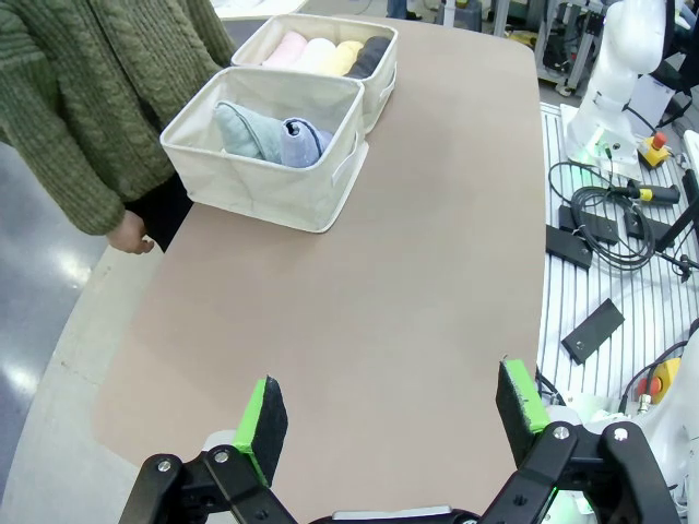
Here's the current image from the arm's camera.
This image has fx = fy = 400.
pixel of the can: Not found.
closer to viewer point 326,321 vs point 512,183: point 326,321
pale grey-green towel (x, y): 246,130
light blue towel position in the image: 307,141
